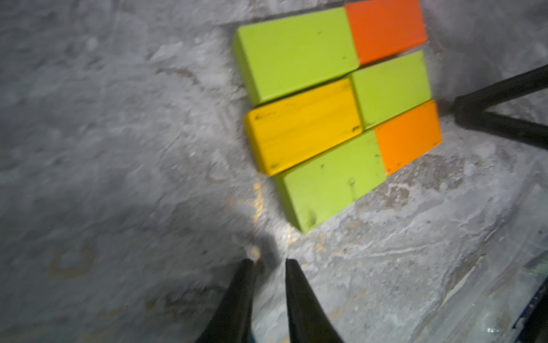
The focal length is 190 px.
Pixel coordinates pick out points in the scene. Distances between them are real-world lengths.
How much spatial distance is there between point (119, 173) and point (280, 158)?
6.7 cm

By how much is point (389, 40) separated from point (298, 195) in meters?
0.10

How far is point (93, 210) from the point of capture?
0.07 meters

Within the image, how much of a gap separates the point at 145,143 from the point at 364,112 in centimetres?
10.8

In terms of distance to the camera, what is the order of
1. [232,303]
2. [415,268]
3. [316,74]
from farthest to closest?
[415,268]
[316,74]
[232,303]

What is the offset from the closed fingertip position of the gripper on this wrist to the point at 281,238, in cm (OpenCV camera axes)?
(0.6, -1.2, 0.8)

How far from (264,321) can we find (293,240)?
42mm

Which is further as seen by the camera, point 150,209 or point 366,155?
point 366,155

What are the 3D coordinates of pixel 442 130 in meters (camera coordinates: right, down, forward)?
(0.136, -0.023, 0.150)

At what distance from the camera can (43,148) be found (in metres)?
0.07

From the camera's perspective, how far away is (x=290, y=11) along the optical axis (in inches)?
4.08

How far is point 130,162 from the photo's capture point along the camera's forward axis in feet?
0.26

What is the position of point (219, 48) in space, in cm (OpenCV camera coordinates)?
(-2.4, -5.0, 9.0)

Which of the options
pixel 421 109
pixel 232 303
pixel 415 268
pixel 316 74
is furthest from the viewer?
pixel 415 268

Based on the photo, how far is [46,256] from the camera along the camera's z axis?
71 millimetres

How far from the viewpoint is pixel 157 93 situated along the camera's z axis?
8.2cm

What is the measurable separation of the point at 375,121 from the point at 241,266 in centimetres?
9.9

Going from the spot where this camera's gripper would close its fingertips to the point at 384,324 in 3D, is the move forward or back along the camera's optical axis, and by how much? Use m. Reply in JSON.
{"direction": "forward", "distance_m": 0.038}

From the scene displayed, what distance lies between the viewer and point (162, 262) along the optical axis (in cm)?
8.4

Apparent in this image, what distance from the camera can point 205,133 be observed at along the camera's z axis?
0.09 m

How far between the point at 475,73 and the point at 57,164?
11.05 inches

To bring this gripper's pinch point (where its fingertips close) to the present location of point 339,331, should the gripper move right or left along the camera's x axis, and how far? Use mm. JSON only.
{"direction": "right", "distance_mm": 43}

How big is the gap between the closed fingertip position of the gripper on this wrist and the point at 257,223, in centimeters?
2.2

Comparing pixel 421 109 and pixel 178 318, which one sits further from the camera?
pixel 421 109

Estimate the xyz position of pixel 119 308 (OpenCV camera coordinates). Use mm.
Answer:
(-62, 56, 79)

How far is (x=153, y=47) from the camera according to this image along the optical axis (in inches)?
3.18

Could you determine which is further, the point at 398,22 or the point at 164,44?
the point at 398,22
